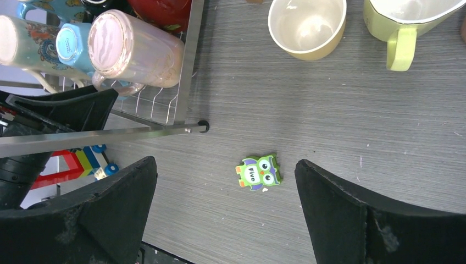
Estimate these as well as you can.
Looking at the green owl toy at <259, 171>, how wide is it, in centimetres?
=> The green owl toy at <259, 171>: about 6.8 cm.
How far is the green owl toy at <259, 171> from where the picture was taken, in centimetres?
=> It's about 38.5 cm away.
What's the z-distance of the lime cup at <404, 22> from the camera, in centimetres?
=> It's roughly 21.0 cm from the lens.
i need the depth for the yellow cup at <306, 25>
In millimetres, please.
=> The depth is 343 mm.
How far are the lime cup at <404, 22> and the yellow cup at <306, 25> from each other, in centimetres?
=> Straight line: 15.2 cm.
